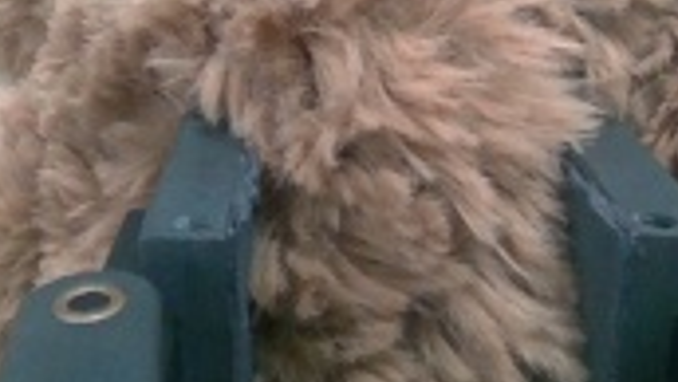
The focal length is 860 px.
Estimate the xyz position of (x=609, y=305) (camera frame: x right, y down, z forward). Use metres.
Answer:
(0.024, 0.010, 0.077)

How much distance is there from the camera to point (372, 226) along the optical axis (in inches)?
3.25

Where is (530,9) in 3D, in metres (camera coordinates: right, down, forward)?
(0.020, -0.019, 0.089)

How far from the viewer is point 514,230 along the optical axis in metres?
0.08

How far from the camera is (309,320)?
0.274ft

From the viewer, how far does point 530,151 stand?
0.08 metres

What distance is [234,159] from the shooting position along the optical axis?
0.08 meters

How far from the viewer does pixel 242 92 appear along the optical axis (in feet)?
0.29

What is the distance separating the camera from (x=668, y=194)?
0.08 m

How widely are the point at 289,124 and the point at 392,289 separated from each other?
0.02 meters

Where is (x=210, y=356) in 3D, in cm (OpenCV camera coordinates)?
(-1.1, 1.4, 7.5)

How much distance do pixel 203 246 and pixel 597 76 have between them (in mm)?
45

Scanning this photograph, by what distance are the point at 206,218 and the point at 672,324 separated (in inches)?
1.62

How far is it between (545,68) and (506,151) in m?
0.01

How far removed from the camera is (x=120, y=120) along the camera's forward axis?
0.10 meters

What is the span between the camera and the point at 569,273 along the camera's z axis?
83 mm
